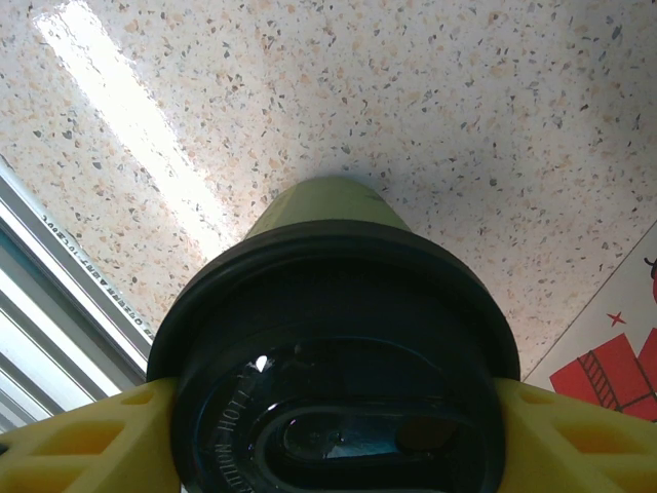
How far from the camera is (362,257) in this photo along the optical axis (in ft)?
0.27

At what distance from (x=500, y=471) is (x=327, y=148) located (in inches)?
5.41

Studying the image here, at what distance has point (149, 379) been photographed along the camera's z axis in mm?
91

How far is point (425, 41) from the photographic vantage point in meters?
0.16

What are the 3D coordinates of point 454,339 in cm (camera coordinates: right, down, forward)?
(2.4, 1.7, 7.6)

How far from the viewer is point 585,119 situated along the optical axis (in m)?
0.18

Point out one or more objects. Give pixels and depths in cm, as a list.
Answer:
- black lid (334, 340): 7.2 cm

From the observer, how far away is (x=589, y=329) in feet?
0.68

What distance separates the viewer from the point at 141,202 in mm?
186

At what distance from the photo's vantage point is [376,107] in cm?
17.2

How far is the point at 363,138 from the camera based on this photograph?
0.18m

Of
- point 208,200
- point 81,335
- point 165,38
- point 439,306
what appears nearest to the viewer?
point 439,306

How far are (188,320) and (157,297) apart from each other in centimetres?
13.4

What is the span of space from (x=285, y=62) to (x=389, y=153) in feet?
0.19

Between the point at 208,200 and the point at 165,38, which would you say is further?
the point at 208,200

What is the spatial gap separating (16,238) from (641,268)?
11.95 inches

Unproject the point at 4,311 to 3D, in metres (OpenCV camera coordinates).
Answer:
(-0.169, 0.032, 0.206)
